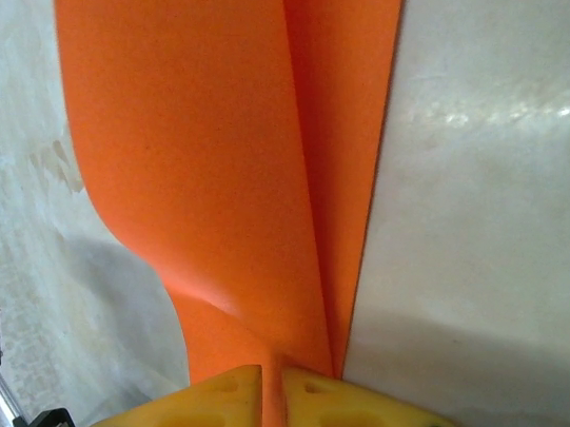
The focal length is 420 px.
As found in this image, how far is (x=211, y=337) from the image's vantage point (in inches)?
4.03

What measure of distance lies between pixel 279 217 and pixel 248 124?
17 millimetres

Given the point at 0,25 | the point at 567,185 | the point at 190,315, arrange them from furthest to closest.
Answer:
1. the point at 0,25
2. the point at 190,315
3. the point at 567,185

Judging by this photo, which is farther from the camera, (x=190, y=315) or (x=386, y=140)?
(x=190, y=315)

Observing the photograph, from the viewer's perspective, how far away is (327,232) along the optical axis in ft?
0.233

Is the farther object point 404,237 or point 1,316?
point 1,316

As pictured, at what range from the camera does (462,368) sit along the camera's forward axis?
6.3 centimetres

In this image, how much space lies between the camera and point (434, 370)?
0.066 metres

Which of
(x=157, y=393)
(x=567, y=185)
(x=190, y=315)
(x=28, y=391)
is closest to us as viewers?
(x=567, y=185)

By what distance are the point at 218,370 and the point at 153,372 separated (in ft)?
0.190

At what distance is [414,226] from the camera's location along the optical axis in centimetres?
6.3

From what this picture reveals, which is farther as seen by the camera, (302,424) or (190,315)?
(190,315)

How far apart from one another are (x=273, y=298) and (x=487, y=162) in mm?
45

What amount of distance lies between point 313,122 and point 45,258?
200mm

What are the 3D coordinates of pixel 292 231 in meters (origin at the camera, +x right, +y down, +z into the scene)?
(0.001, 0.003, 0.073)

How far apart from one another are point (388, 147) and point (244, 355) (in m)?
0.059

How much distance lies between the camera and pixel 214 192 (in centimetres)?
7.8

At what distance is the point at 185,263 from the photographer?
3.47 inches

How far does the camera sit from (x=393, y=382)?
7.2 centimetres

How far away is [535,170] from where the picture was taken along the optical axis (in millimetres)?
50

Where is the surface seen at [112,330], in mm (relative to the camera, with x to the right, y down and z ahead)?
(-72, 49, 168)

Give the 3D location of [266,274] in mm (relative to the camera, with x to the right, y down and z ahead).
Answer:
(-4, 12, 79)
